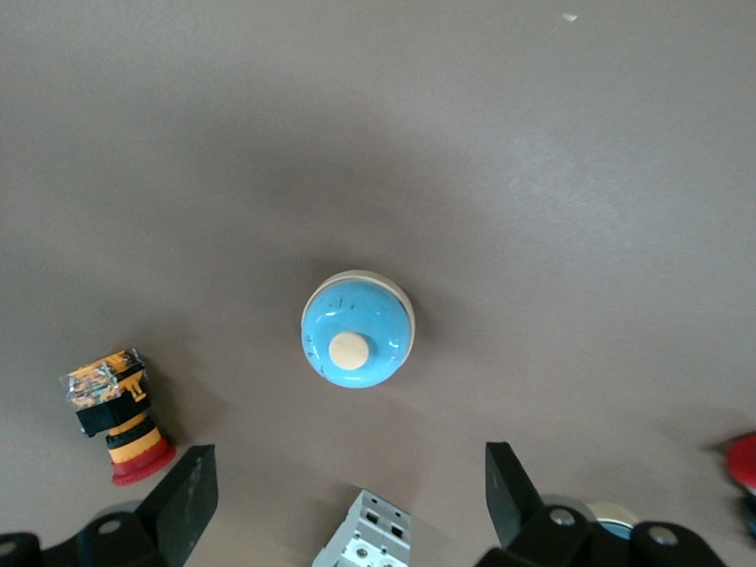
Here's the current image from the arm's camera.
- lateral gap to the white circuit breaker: 0.8 cm right
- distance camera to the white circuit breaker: 26.1 cm
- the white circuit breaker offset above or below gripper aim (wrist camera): 9.6 cm down
